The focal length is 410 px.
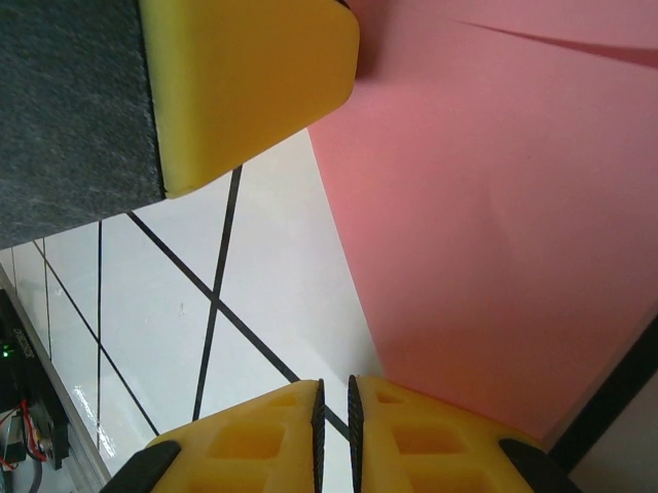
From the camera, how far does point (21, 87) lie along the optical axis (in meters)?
0.047

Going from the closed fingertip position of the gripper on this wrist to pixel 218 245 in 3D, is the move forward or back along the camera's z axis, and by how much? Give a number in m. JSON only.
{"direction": "forward", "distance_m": 0.036}

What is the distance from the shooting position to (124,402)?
22.1 centimetres

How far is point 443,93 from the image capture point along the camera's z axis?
72 millimetres

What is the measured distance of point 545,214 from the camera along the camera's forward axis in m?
0.064

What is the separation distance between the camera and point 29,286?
338 millimetres

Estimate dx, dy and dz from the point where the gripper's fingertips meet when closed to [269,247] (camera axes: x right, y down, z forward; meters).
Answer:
(-0.018, -0.035, 0.019)

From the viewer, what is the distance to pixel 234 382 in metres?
0.137

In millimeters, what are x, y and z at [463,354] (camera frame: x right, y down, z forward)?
(26, 20, 78)

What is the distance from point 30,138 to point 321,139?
0.057 m

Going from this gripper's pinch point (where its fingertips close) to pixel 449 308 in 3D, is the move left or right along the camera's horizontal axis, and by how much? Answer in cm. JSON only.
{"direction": "right", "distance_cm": 2.1}

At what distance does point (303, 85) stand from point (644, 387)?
0.069m

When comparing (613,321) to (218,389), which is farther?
(218,389)

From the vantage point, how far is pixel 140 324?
0.185 m

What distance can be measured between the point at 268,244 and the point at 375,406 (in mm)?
55

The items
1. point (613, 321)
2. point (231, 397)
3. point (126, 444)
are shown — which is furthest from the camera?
point (126, 444)

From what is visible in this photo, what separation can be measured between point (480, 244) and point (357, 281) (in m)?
0.030

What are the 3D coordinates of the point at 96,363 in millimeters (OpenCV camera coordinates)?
(-141, 68, 244)

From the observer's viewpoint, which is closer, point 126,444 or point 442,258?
point 442,258

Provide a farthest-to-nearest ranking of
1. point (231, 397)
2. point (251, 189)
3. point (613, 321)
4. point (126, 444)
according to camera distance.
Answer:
point (126, 444) > point (231, 397) > point (251, 189) > point (613, 321)

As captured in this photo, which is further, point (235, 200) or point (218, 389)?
point (218, 389)

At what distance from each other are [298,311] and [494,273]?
0.054 m

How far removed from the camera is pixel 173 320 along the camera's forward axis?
16.1cm

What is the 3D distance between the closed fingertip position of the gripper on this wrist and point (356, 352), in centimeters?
1.2

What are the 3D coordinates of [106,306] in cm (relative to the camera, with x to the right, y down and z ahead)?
(-11.8, 2.9, 21.3)

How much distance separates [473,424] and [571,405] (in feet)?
0.053

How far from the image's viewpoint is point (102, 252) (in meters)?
0.204
